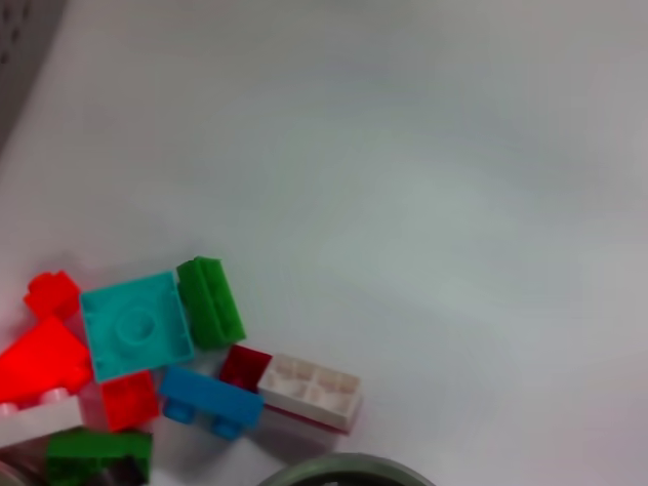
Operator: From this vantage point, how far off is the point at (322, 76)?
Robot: Roughly 10.5 inches from the viewpoint.
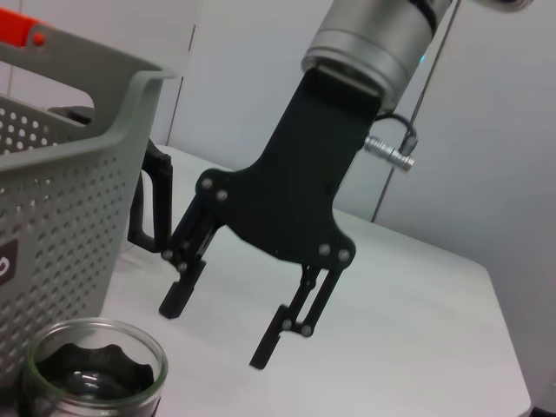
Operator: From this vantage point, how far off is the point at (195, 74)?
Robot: Roughly 35.4 inches from the viewpoint.
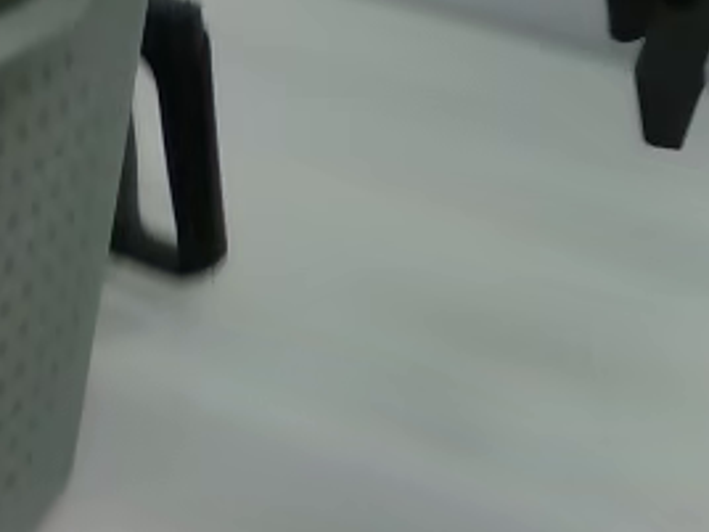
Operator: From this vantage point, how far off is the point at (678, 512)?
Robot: Roughly 19.0 inches from the viewpoint.
